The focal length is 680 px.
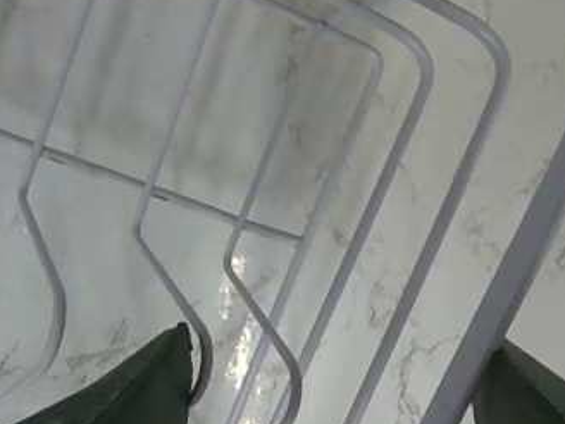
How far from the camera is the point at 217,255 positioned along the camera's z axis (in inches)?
9.09

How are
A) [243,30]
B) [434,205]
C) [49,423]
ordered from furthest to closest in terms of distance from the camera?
[434,205] > [243,30] > [49,423]

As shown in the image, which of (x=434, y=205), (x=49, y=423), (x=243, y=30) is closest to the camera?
(x=49, y=423)

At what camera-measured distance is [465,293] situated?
0.814 feet

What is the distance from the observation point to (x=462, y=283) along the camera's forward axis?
0.25 metres

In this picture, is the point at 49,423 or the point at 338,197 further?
the point at 338,197

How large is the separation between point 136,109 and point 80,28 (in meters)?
0.03

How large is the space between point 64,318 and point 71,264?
0.02 metres

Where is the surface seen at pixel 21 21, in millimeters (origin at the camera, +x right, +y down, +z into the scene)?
(-76, -55, 206)

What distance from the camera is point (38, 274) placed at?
0.22 meters

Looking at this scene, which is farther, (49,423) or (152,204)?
(152,204)

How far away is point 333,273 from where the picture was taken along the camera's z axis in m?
0.24

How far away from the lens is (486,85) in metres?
0.23

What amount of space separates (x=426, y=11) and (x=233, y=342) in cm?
13.0

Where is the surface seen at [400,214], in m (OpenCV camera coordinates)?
(0.042, 0.001, 0.237)

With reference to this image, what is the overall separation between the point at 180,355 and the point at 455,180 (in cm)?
13.5

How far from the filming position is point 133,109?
0.22m

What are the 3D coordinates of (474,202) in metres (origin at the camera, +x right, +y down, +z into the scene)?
(0.070, -0.003, 0.240)

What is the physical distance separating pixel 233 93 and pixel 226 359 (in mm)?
92

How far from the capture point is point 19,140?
0.702 feet

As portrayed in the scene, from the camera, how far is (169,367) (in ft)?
0.42
